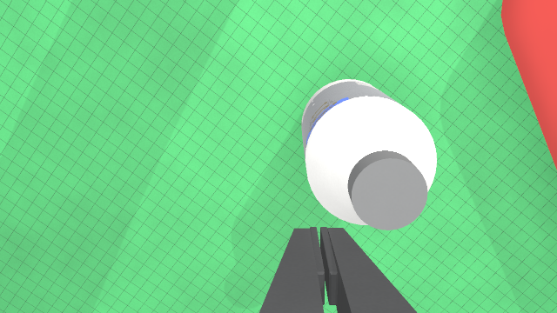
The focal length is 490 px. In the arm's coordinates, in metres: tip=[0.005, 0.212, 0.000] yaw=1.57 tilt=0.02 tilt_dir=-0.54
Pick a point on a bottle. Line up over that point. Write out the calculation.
Bottle: pixel (366, 156)
Going straight down, the gripper lands at: (307, 162)
Error right in the image ≈ 0.023 m
Error up in the image ≈ 0.012 m
Image right, in the arm's axes = (cos(yaw), sin(yaw)) = (cos(1.57), sin(1.57)) = (0.001, 1.000)
Image up, in the arm's axes = (-sin(yaw), cos(yaw)) = (-1.000, 0.001)
Move = error right * image right + error up * image up = 0.023 * (0.001, 1.000) + 0.012 * (-1.000, 0.001) = (-0.012, 0.023) m
Target = tip + move = (0.005, 0.212) + (-0.012, 0.023) = (-0.007, 0.235) m
Distance to move = sqrt((-0.012)^2 + 0.023^2) = 0.026 m
Lined up already (within 0.02 m)? 0.026 >= 0.02, so no
